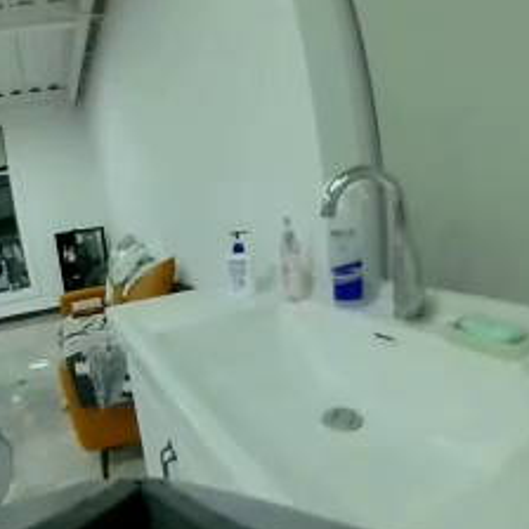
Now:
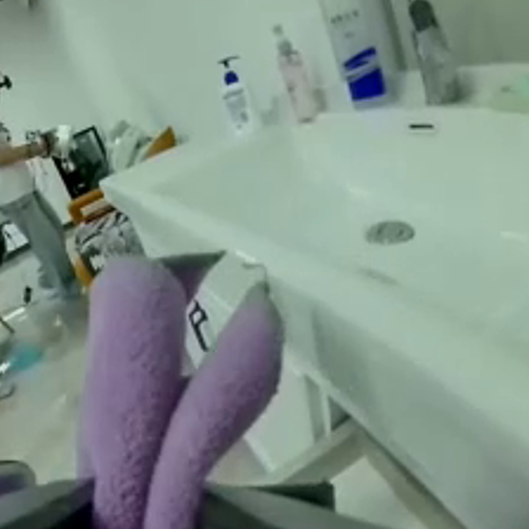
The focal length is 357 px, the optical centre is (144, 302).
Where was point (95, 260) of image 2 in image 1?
[79, 367]
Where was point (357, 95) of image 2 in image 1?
[339, 296]
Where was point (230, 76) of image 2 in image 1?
[237, 247]
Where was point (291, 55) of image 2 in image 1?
[292, 243]
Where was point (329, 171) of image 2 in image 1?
[303, 350]
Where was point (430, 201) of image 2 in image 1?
[381, 399]
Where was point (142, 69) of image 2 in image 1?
[161, 198]
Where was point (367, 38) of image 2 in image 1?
[357, 253]
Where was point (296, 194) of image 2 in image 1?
[272, 364]
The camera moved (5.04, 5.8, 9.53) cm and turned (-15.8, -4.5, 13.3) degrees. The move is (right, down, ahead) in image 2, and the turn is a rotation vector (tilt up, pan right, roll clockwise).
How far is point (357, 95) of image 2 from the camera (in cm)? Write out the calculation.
In image 1: (339, 296)
Lens distortion: too large to triangulate
Estimated depth ≈ 47.0 cm
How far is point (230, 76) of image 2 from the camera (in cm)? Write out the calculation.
In image 1: (237, 247)
Lens distortion: too large to triangulate
Estimated depth ≈ 68.0 cm
